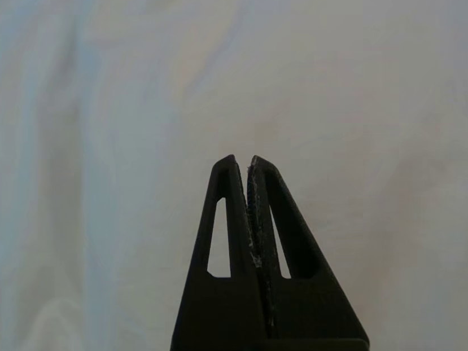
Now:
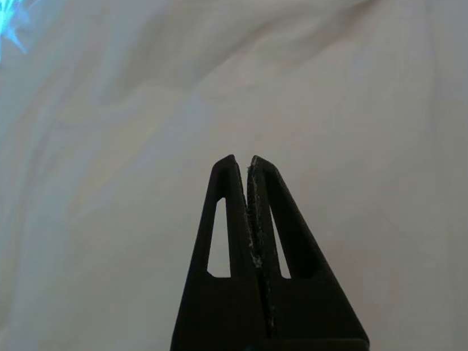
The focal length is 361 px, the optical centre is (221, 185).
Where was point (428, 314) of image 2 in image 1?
out of view
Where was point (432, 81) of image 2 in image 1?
out of view
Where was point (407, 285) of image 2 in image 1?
[466, 122]
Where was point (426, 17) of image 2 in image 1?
out of view
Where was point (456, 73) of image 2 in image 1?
out of view
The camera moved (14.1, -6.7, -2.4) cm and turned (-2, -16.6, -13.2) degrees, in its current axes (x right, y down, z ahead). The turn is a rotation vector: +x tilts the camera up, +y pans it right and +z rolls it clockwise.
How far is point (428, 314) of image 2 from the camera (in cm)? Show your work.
In image 1: out of view, so can't triangulate
Estimated depth ≈ 21.4 cm
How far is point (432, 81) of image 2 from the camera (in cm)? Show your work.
In image 1: out of view, so can't triangulate
Estimated depth ≈ 26.6 cm
